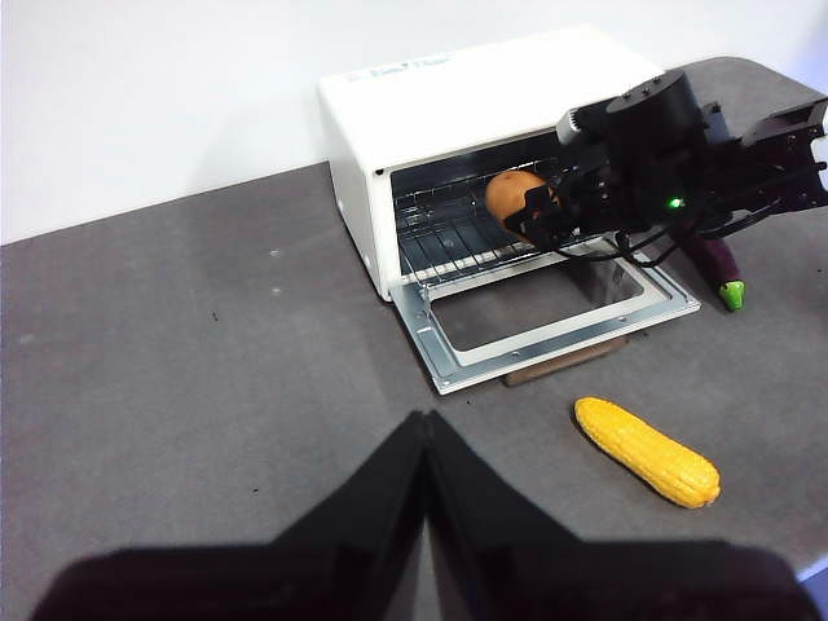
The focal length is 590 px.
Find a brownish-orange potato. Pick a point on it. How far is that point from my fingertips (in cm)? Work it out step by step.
Where the fingertips would meet: pixel (428, 452), depth ≈ 12.3 cm
Brownish-orange potato: pixel (507, 188), depth ≈ 64.8 cm
Forward = object depth - fingertip depth = 64.8 - 12.3 = 52.5 cm
Right of the fingertips ≈ 9.2 cm
Down from the fingertips ≈ -16.6 cm
Distance = √(forward² + right² + down²) = √(52.5² + 9.2² + (-16.6)²) = 55.8 cm
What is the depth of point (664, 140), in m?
0.44
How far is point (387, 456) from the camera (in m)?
0.10
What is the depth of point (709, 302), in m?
0.67
